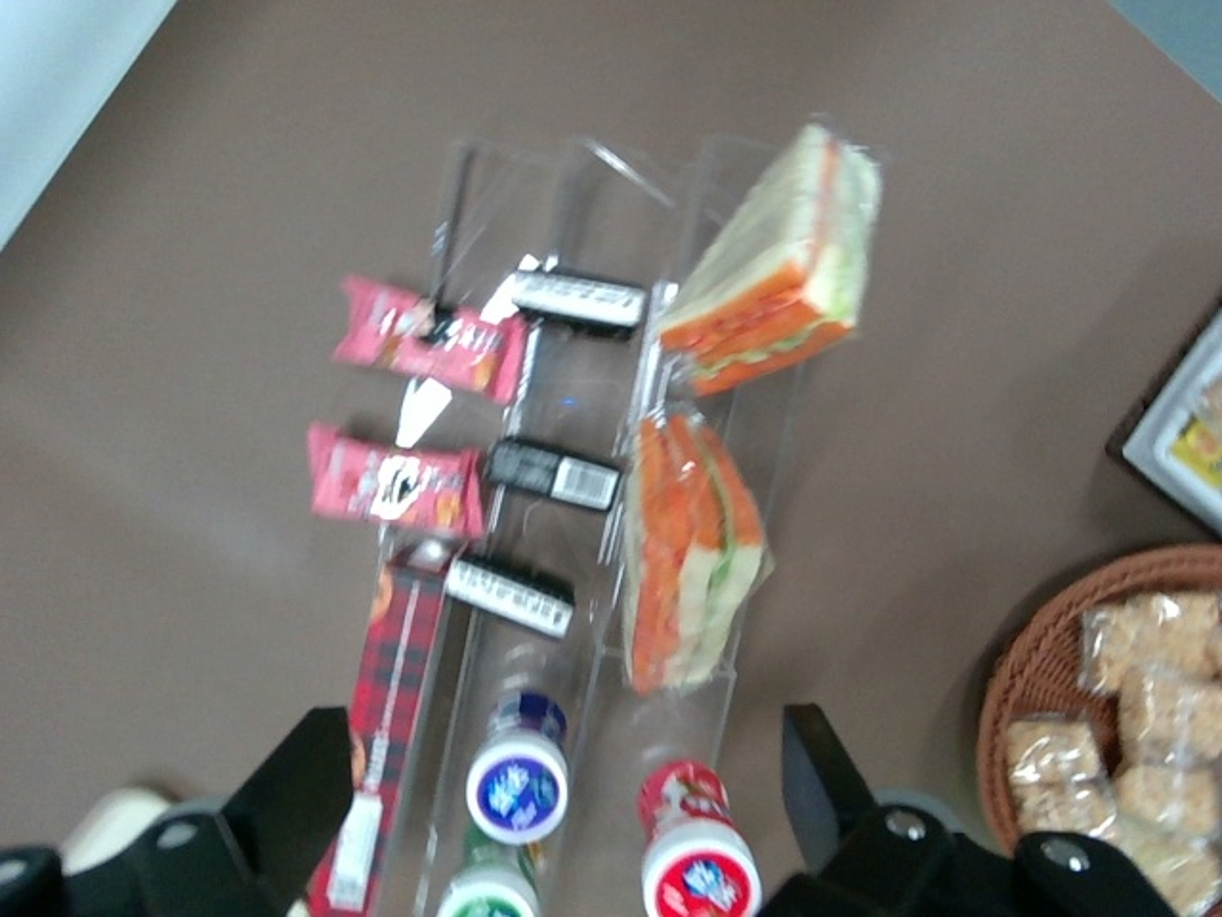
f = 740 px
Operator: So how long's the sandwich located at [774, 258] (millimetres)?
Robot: about 152mm
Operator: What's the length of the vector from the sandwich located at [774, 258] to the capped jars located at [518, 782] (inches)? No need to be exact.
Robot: about 12in
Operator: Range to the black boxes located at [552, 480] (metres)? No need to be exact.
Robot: about 0.41m
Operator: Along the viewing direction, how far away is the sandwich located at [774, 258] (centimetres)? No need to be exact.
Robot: about 30cm
